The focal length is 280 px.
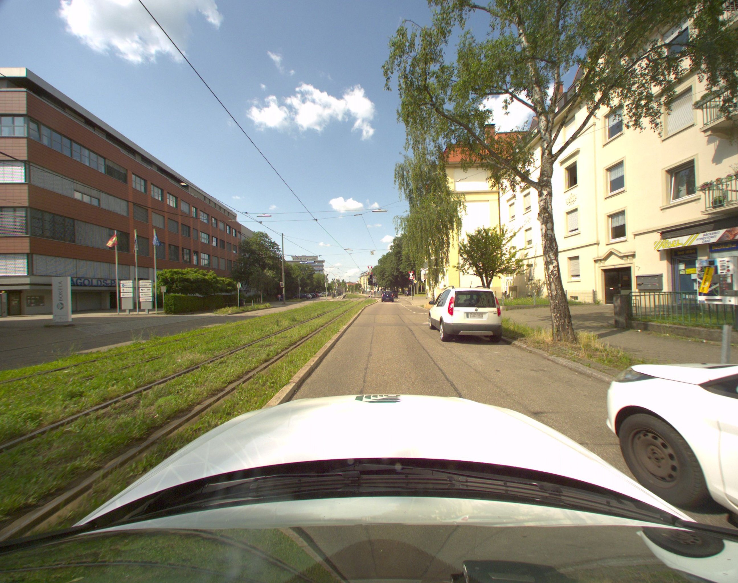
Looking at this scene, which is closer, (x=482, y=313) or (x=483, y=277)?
(x=482, y=313)

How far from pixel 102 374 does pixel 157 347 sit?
366cm

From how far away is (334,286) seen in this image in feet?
230

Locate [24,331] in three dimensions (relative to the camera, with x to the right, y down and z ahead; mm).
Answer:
(-17699, 2095, 13960)

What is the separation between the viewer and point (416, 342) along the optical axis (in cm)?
812

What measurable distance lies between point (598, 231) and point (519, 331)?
13.0m

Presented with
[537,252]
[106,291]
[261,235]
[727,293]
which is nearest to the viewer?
[727,293]

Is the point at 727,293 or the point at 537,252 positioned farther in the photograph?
the point at 537,252

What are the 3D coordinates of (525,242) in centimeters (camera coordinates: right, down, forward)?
(1403, -431, 2559)

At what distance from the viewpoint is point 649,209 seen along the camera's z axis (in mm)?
13927

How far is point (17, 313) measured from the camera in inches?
1004

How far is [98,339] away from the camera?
11639 millimetres

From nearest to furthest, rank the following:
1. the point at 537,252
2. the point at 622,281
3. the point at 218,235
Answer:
1. the point at 622,281
2. the point at 537,252
3. the point at 218,235

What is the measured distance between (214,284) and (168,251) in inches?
1007

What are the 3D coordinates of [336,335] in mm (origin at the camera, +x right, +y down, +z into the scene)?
(-1226, 1478, 9116)

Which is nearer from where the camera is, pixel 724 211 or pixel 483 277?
pixel 724 211

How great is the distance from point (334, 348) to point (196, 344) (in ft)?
15.8

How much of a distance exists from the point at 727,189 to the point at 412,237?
15275mm

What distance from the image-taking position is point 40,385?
491 centimetres

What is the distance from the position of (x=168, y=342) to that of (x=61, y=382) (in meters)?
4.65

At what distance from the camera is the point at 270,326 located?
1162 centimetres

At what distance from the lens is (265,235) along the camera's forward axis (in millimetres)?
53961

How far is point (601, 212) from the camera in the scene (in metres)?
17.0
